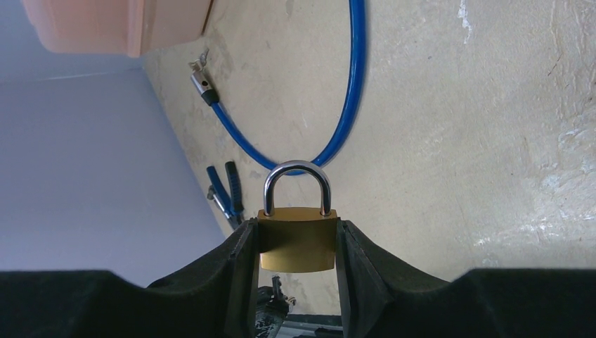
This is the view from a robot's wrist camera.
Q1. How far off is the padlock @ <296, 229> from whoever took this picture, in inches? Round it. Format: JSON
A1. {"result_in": 5}

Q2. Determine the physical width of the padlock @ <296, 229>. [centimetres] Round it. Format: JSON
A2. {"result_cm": 4}

